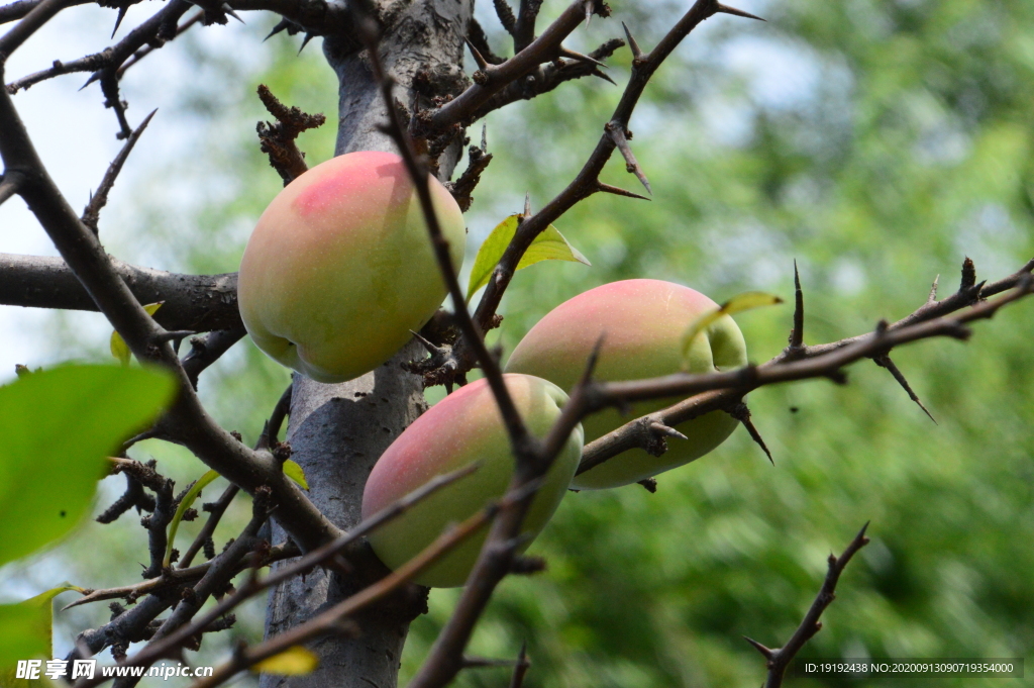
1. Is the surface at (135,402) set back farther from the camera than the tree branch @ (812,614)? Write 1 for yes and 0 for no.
0
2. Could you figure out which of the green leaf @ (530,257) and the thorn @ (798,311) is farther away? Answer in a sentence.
Measured from the camera, the farther of the green leaf @ (530,257) and the thorn @ (798,311) is the green leaf.
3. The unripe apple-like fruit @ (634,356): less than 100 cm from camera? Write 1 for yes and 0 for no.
1
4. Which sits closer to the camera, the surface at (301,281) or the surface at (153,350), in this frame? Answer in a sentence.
Out of the surface at (301,281) and the surface at (153,350), closest to the camera is the surface at (153,350).
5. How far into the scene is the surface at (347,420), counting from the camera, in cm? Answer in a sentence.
The camera sees the surface at (347,420) at a depth of 46.4 cm.
